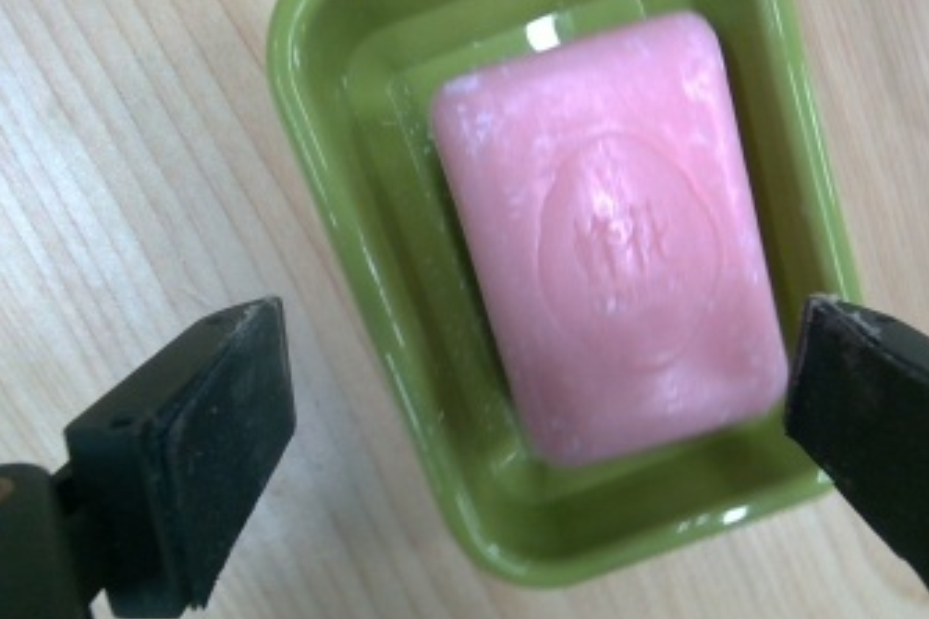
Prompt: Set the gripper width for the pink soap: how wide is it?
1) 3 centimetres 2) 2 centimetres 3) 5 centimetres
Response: 3) 5 centimetres

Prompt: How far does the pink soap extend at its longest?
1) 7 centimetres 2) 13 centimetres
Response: 1) 7 centimetres

